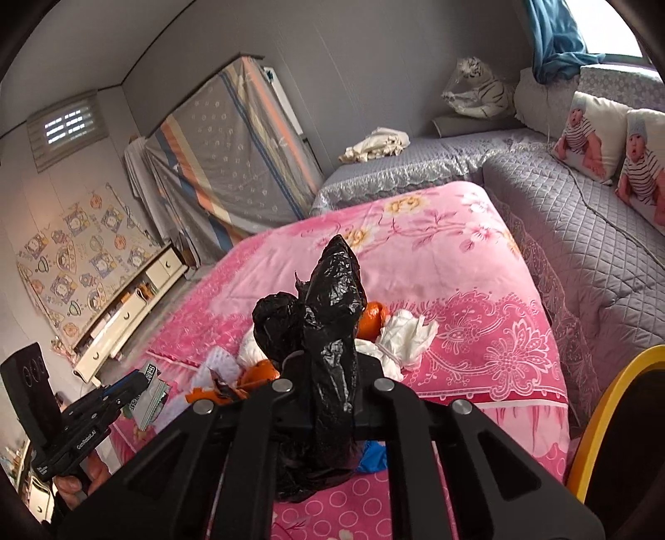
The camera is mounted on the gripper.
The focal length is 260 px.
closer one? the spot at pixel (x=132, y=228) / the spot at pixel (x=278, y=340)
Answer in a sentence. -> The spot at pixel (x=278, y=340) is closest.
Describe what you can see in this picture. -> A black gripper is in front of a black plastic bag and other bags on a table with a patterned pink cloth, with a quilted grey sofa, baby-print cushions and fabric-covered furniture around it, and a hand holding another black device at the left.
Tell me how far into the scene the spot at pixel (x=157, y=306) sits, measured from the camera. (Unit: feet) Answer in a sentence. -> Its depth is about 7.8 ft.
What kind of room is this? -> It looks like a living room with a cushioned sofa along the walls and a cloth-covered table in the middle.
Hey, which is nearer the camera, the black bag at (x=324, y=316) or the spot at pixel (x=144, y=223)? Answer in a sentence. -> The black bag at (x=324, y=316) is closest.
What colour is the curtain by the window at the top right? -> The curtain is blue.
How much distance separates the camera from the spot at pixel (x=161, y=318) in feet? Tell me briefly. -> 6.9 ft.
